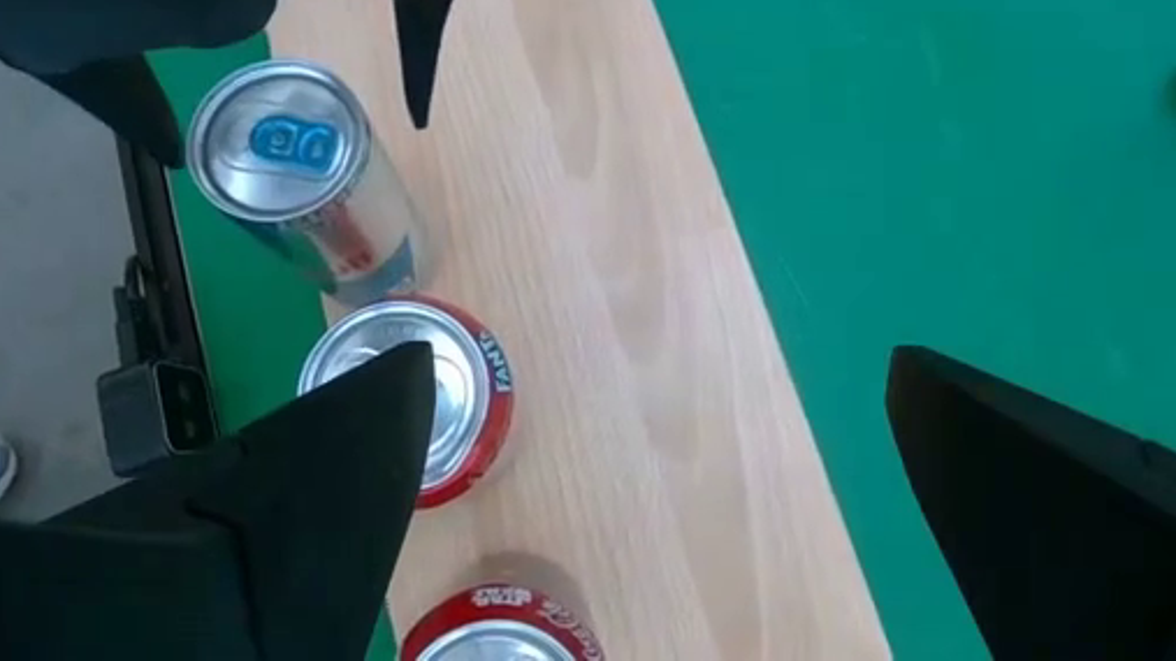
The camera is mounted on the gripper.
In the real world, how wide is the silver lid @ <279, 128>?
about 2.0 inches
